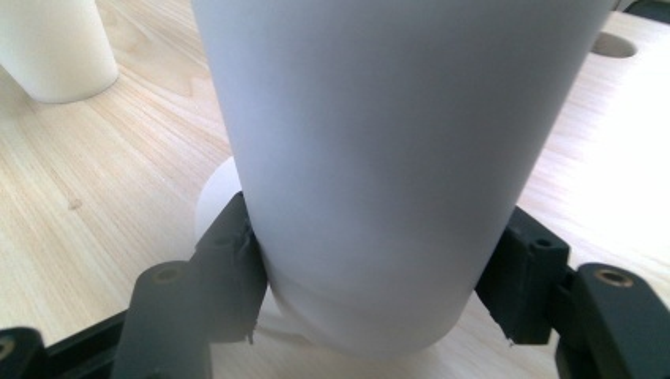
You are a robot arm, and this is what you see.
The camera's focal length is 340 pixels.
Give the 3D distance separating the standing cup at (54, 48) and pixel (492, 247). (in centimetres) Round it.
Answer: 24
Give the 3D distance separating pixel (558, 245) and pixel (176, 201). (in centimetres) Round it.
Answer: 16
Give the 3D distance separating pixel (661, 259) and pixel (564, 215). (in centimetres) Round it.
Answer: 4
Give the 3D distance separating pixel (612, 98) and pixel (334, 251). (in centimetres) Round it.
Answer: 28
